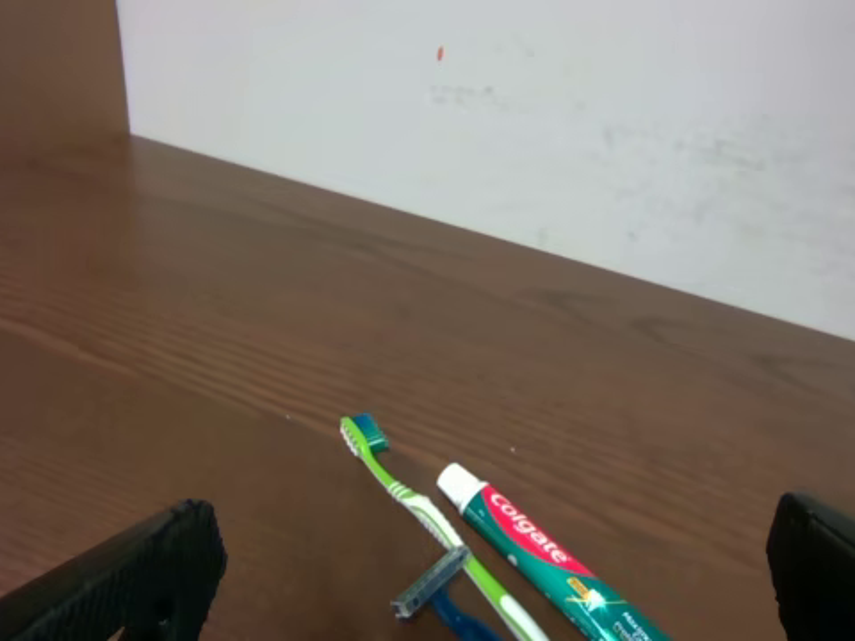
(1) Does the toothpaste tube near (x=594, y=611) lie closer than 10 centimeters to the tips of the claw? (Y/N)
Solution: N
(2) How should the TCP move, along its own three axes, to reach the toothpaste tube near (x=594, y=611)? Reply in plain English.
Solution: Go 5.1 centimeters to the right, 15.8 centimeters down and 10.4 centimeters forward.
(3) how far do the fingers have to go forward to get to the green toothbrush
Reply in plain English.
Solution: 19.9 centimeters along the approach axis.
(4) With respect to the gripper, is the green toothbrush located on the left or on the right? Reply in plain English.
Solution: Pretty sure it's left.
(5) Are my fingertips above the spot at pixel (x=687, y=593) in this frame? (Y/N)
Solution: Y.
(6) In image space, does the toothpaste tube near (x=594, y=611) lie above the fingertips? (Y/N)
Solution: N.
